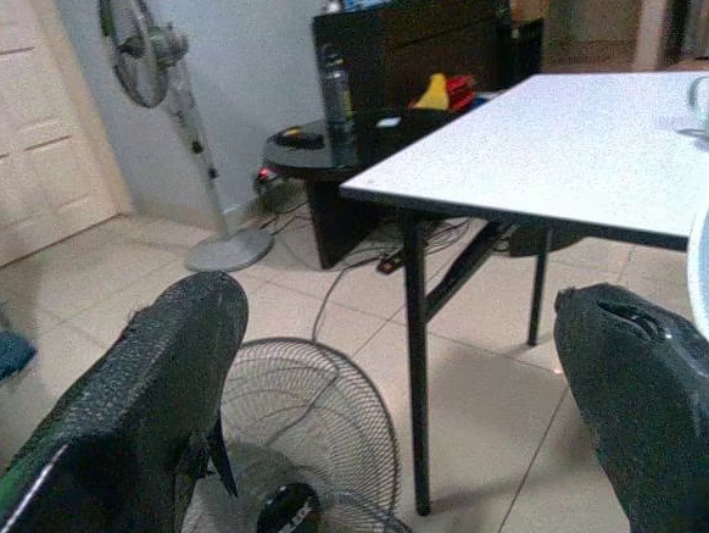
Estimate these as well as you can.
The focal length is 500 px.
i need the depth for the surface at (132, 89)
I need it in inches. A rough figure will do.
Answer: around 60 inches
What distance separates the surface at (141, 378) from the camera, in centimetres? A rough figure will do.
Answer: around 6 centimetres
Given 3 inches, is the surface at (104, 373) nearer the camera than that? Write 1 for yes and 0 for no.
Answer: 1
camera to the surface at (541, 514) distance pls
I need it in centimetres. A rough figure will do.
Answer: around 89 centimetres
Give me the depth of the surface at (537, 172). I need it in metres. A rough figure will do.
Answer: around 0.60 metres
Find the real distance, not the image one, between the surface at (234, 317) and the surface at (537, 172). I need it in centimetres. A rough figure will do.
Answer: around 57 centimetres
